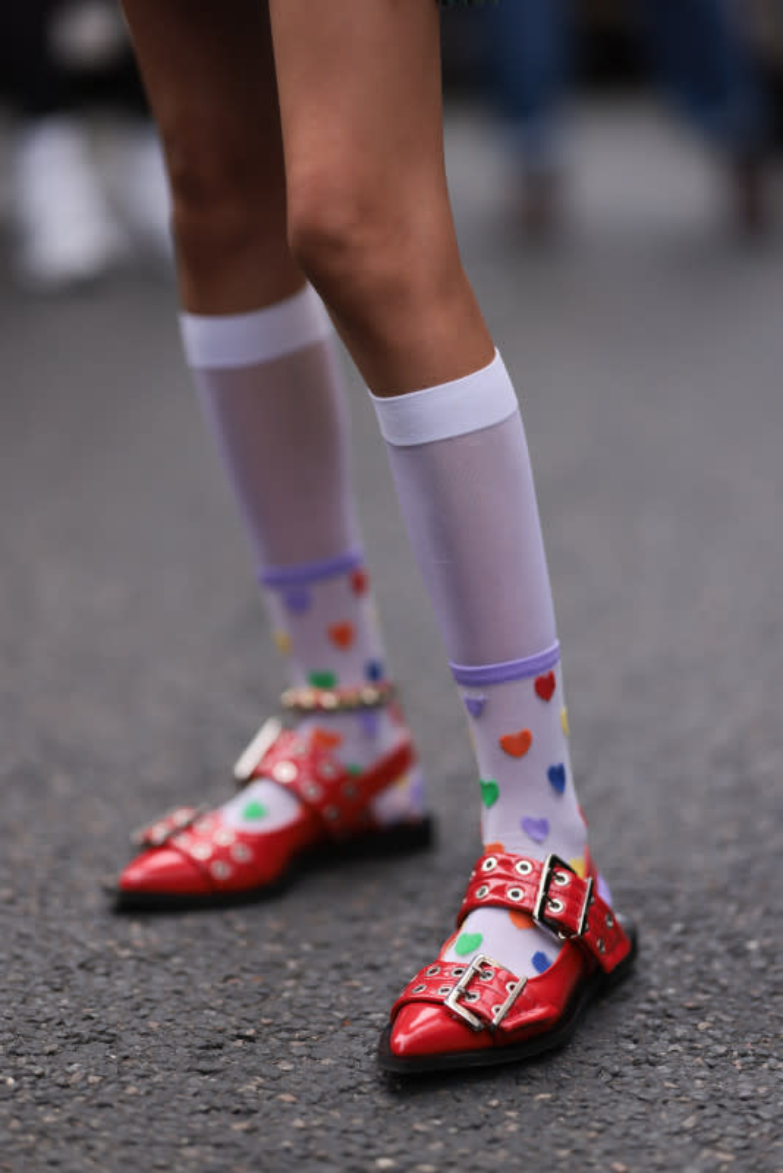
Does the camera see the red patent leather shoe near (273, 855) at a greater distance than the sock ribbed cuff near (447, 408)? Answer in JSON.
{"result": true}
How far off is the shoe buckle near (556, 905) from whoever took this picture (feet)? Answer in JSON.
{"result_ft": 4.5}
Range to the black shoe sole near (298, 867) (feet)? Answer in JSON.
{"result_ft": 5.2}
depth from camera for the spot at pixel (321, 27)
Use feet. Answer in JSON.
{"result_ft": 4.1}
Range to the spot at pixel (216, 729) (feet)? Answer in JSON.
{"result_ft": 6.1}
